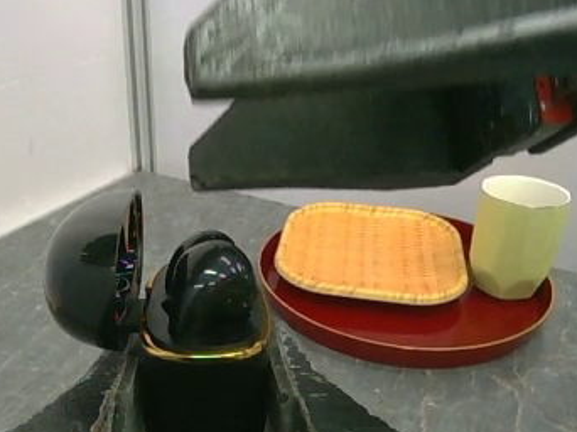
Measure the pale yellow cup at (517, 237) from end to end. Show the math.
Real size ~ 12.7 cm
Endpoints: (504, 299), (530, 177)
Size in the image = sqrt((530 - 504)**2 + (299 - 177)**2) = 125 px
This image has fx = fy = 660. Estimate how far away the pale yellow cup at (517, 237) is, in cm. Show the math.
Depth = focal length * real size / size in the image = 660 * 12.7 / 125 = 67.1 cm
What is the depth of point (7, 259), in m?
0.779
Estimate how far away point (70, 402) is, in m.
0.100
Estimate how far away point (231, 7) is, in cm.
11.2
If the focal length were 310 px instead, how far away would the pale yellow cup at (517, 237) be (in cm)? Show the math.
Depth = focal length * real size / size in the image = 310 * 12.7 / 125 = 31.5 cm
